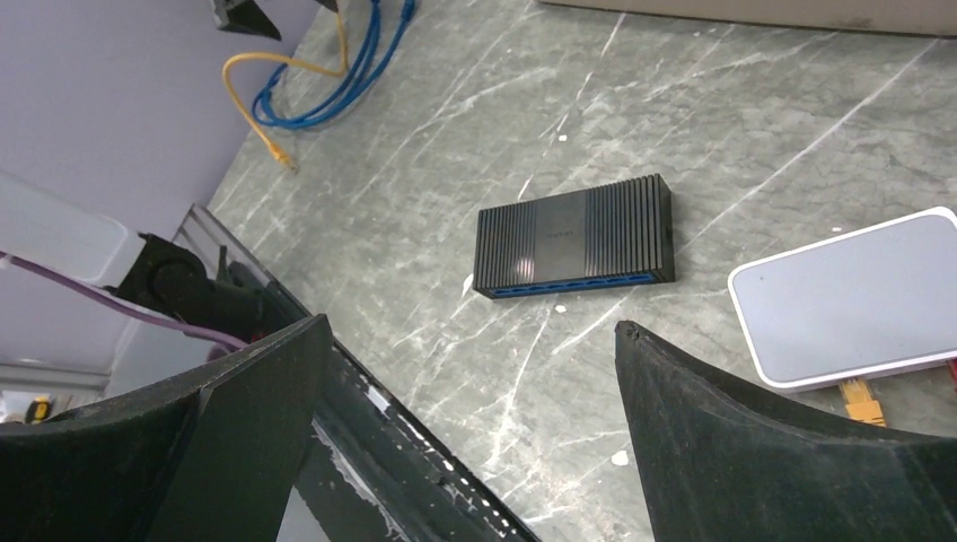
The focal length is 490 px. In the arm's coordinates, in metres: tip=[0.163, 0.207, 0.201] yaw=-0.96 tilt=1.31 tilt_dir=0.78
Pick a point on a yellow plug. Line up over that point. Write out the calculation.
Yellow plug: at (862, 405)
Spot straight below the gripper: (654, 399)
Gap right in the picture ≈ 0.101 m
Gap up in the picture ≈ -0.012 m
Picture right, in the arm's axes = (cos(yaw), sin(yaw)) = (cos(-0.96), sin(-0.96)) = (0.574, -0.819)
Picture up, in the arm's axes = (-sin(yaw), cos(yaw)) = (0.819, 0.574)
Move = gap right × picture right + gap up × picture up = 0.101 × (0.574, -0.819) + (-0.012) × (0.819, 0.574) = (0.048, -0.090) m
Target = tip + move = (0.163, 0.207) + (0.048, -0.090) = (0.211, 0.117) m
Length of the move = √(0.048² + (-0.090)²) = 0.102 m
Lined up before the move (within 0.02 m)? 0.102 ≥ 0.02, so no
